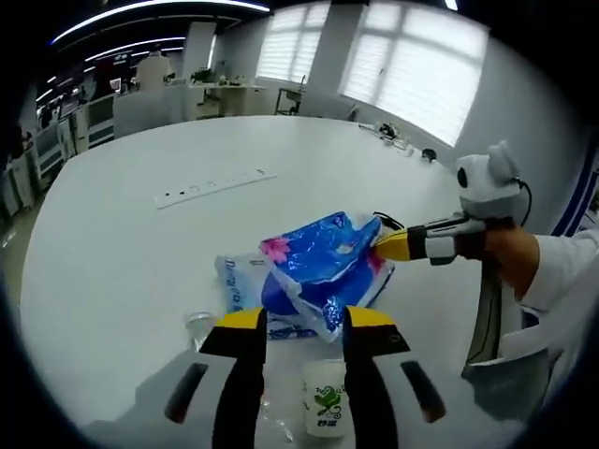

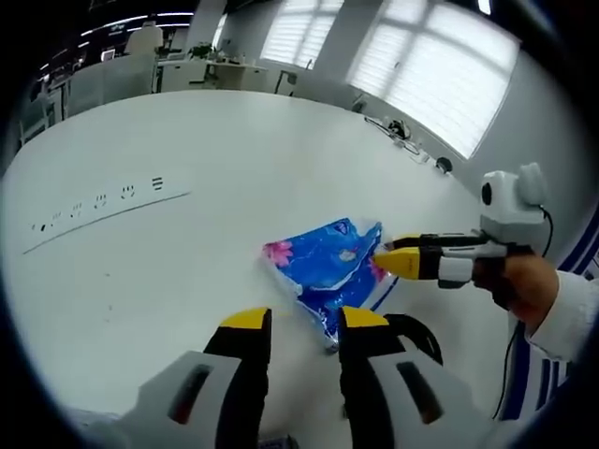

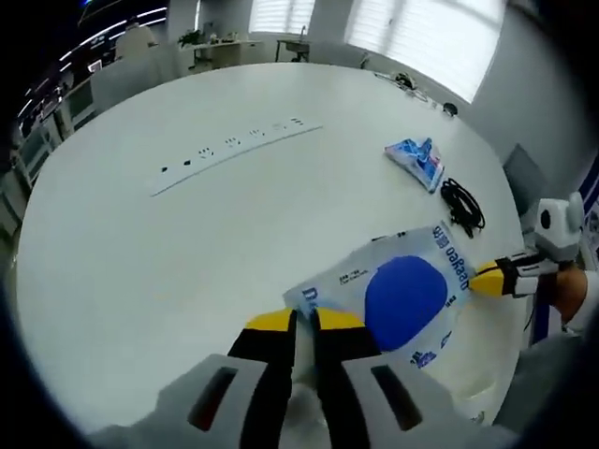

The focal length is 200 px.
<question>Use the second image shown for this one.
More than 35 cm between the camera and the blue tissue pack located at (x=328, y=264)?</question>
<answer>no</answer>
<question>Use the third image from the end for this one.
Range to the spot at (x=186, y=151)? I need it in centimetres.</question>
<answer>48.2 cm</answer>
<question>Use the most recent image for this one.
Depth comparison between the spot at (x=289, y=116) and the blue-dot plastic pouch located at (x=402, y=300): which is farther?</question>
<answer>the spot at (x=289, y=116)</answer>
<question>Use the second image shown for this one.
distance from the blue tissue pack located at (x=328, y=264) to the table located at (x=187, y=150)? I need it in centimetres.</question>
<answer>26.9 cm</answer>
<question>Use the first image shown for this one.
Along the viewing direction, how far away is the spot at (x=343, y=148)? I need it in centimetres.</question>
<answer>78.0 cm</answer>
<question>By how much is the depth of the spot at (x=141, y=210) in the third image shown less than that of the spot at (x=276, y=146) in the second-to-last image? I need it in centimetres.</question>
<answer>18.8 cm</answer>
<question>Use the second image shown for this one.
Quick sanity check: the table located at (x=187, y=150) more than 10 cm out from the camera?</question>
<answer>yes</answer>
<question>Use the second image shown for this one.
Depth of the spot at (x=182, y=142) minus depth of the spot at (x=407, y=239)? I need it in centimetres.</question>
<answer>6.0 cm</answer>
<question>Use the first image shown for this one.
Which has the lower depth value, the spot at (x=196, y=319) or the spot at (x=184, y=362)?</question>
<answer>the spot at (x=184, y=362)</answer>
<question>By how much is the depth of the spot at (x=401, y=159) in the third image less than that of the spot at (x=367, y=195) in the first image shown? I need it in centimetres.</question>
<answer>22.6 cm</answer>
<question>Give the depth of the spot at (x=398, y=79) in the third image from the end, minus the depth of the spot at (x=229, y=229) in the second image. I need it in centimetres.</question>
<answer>153.4 cm</answer>
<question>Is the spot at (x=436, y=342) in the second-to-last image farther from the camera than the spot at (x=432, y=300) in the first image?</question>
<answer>no</answer>
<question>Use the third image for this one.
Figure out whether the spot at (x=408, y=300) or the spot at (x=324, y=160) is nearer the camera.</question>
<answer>the spot at (x=408, y=300)</answer>
